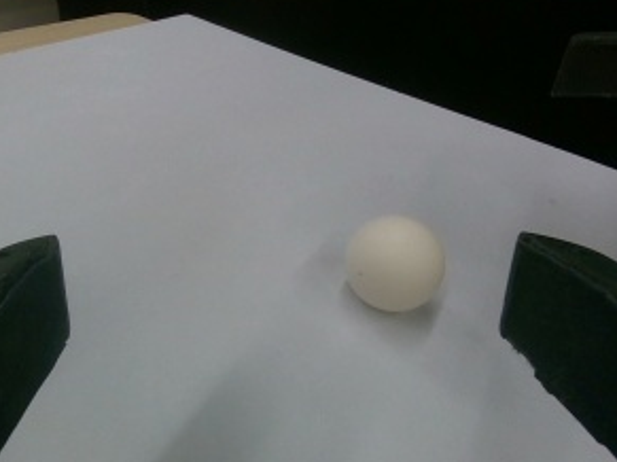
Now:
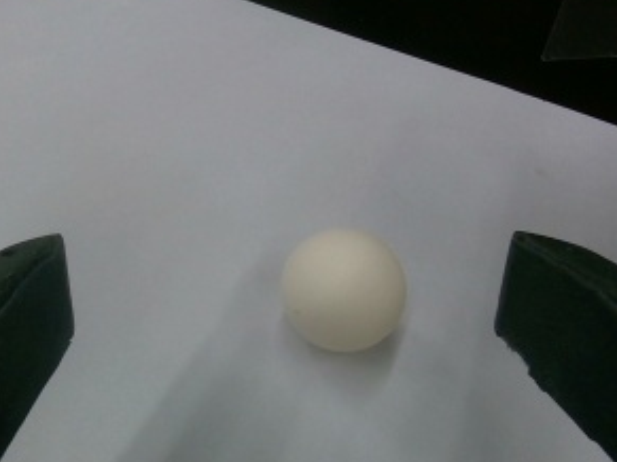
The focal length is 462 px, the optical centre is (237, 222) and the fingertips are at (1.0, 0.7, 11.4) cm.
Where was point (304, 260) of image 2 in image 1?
[367, 235]
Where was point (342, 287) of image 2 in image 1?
[397, 254]
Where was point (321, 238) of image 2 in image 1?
[379, 221]
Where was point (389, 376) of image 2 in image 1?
[430, 334]
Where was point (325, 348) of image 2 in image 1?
[378, 308]
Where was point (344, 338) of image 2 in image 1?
[396, 297]
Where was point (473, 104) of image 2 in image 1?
[494, 147]
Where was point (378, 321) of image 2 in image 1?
[424, 282]
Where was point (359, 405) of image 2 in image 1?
[405, 353]
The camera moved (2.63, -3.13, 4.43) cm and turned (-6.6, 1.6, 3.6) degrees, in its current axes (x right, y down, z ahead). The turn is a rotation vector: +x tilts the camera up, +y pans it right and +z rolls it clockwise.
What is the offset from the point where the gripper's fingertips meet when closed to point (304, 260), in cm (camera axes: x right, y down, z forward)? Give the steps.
Match in image 1: (367, 235)
Lens distortion: small
Corrected for the turn = (367, 235) rotated by (6.6, -1.6, -3.6) degrees = (353, 174)
Parallax in y = 174 - 260 = -86 px
Pixels from centre = 174 - 222 = -48 px
Depth = (focal length * move down - pixels from centre * move ahead) / parallax = (462 * (-3.13) - (-48) * 4.43) / (-86) = (-1446.06 - (-212.64)) / (-86) = -1233.42 / (-86) = 14.3 cm
Right of the camera = (x - centre x) * depth / focal length = (304 - 237) * 14.3 / 462 = 2.1 cm
Down from the camera = (y - centre y) * depth / focal length = (260 - 222) * 14.3 / 462 = 1.2 cm
From the fingertips = (right, down, depth) - fingertips = (2.1, 1.2, 14.3) - (1.0, 0.7, 11.4) = (1.1, 0.5, 2.9) cm
Would the fingertips close on that exact spot? no
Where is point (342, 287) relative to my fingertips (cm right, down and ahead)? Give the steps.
Match in image 1: (397, 254)
Lens distortion: small
Corrected for the turn = (397, 254) rotated by (6.6, -1.6, -3.6) degrees = (383, 191)
Parallax in y = 191 - 287 = -96 px
Pixels from centre = 191 - 222 = -31 px
Depth = (focal length * move down - pixels from centre * move ahead) / parallax = (462 * (-3.13) - (-31) * 4.43) / (-96) = (-1446.06 - (-137.33)) / (-96) = -1308.73 / (-96) = 13.6 cm
Right of the camera = (x - centre x) * depth / focal length = (342 - 237) * 13.6 / 462 = 3.1 cm
Down from the camera = (y - centre y) * depth / focal length = (287 - 222) * 13.6 / 462 = 1.9 cm
From the fingertips = (right, down, depth) - fingertips = (3.1, 1.9, 13.6) - (1.0, 0.7, 11.4) = (2.1, 1.2, 2.2) cm
Would the fingertips close on that exact spot? no
